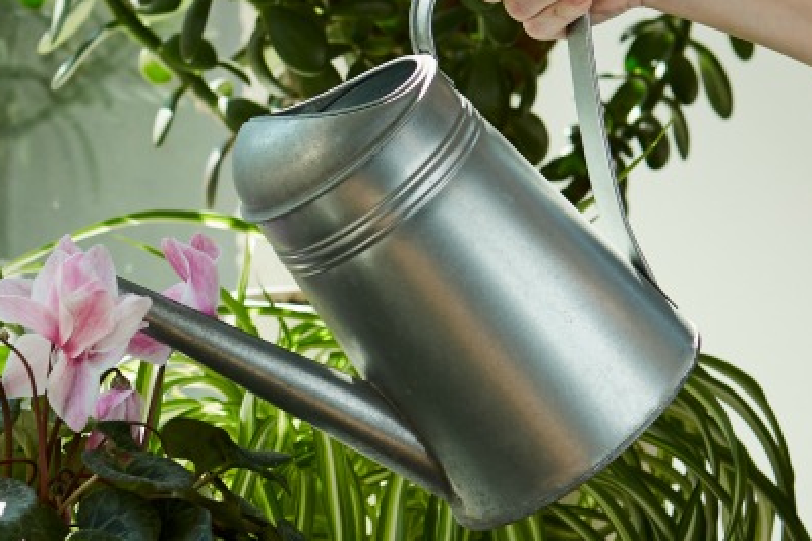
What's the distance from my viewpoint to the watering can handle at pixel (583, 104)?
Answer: 1.49m
